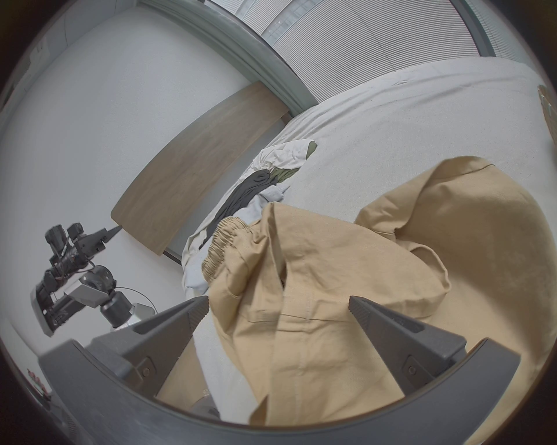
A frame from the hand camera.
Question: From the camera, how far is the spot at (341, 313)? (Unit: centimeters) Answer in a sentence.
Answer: The depth of the spot at (341, 313) is 9.1 cm.

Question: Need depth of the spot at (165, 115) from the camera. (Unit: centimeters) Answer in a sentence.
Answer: The z-distance from the camera to the spot at (165, 115) is 71.0 cm.

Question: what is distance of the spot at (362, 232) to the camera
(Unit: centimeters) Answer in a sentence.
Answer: The spot at (362, 232) has a depth from the camera of 11.5 cm.

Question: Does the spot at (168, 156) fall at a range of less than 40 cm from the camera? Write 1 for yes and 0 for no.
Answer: 0

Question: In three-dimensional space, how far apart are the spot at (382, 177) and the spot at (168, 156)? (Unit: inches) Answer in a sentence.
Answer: Measured point to point, the spot at (382, 177) and the spot at (168, 156) are 40.0 in apart.

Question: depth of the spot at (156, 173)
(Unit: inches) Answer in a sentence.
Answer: In camera coordinates, the spot at (156, 173) has a depth of 27.3 in.

